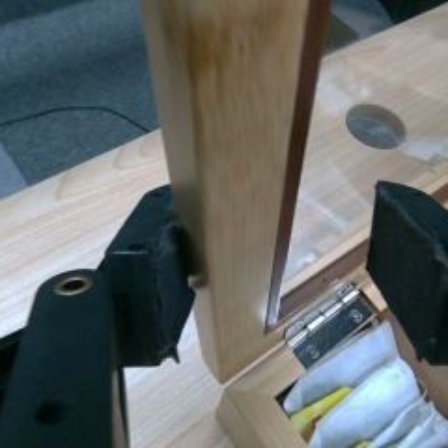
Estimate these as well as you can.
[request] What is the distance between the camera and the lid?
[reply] Roughly 0.059 m from the viewpoint.
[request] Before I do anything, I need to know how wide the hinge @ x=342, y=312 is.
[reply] Maybe 0.016 m.
